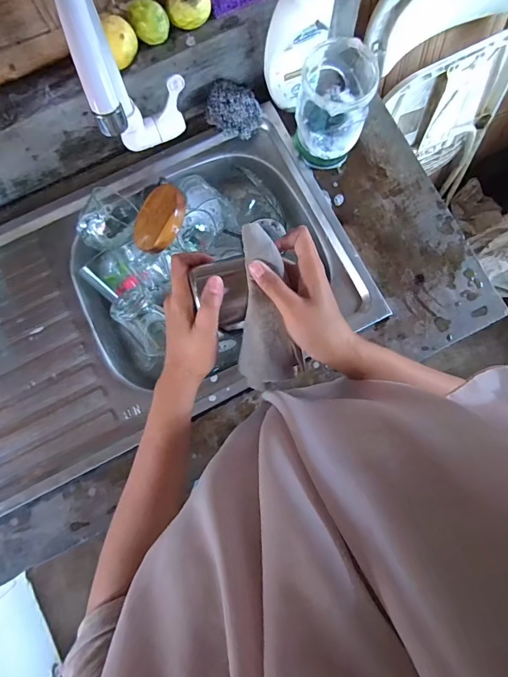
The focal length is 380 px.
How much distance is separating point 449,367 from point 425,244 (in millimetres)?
924

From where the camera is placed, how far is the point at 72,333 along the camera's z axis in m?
0.580

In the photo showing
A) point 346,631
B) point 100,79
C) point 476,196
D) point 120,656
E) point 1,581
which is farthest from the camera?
point 476,196

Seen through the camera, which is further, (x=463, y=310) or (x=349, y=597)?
(x=463, y=310)

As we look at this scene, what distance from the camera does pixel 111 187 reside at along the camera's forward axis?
584mm

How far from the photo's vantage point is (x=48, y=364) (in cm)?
57.7

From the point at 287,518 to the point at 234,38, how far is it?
0.610m

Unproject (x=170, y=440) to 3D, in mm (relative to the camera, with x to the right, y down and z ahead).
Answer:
(-76, 92, 364)

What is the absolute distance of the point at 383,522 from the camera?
0.622 feet

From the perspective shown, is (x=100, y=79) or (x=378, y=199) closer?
(x=100, y=79)

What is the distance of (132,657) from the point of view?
213 mm

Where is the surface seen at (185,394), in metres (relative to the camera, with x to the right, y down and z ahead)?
(-0.064, 0.051, 0.370)

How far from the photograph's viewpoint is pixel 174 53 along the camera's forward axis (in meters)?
0.500

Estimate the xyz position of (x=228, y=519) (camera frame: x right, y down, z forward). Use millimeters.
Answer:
(-14, 102, 229)

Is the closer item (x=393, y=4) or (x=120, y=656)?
(x=120, y=656)

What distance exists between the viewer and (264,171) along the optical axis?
0.610 meters

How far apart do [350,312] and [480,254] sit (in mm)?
833

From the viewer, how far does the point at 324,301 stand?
1.095ft

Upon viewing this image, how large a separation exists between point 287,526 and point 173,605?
0.084 meters

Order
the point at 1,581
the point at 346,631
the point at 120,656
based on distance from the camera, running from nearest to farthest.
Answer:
the point at 346,631 → the point at 120,656 → the point at 1,581

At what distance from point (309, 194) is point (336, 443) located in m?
0.448

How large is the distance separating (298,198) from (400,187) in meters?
0.165

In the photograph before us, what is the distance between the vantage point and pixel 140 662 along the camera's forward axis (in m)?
0.208
